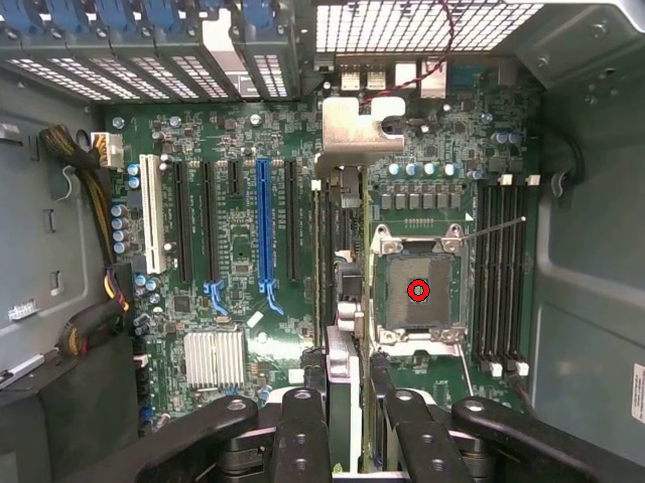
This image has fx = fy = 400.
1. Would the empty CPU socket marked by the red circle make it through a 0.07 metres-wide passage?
Yes
